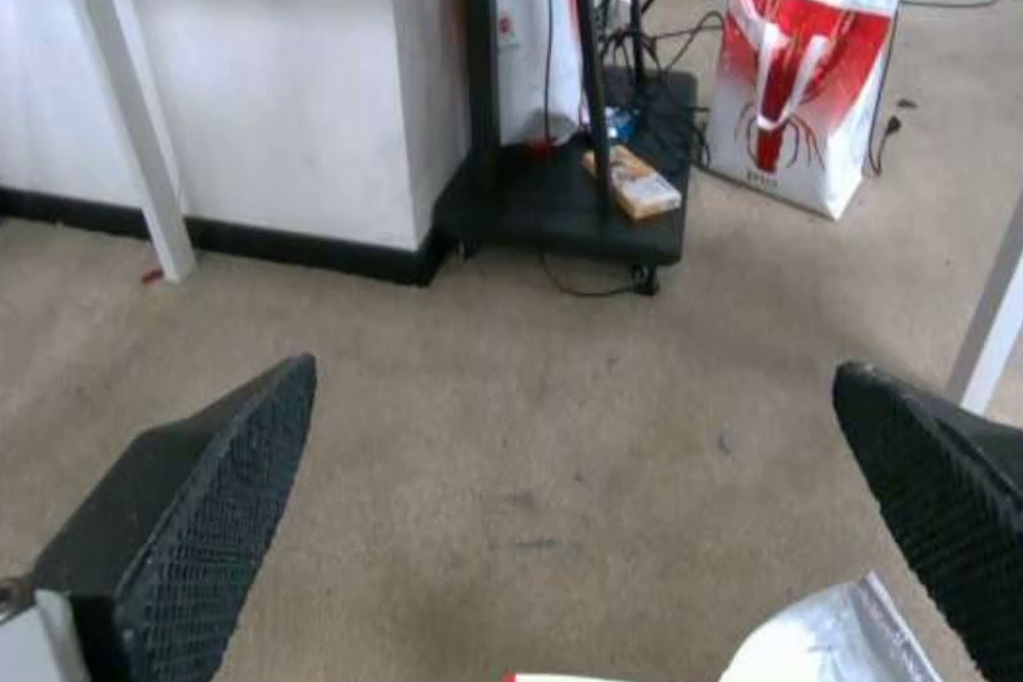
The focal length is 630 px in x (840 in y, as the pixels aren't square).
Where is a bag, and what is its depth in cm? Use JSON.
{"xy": [800, 70], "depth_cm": 112.1}
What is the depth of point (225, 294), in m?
1.06
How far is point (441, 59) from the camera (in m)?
1.03
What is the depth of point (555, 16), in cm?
105.2
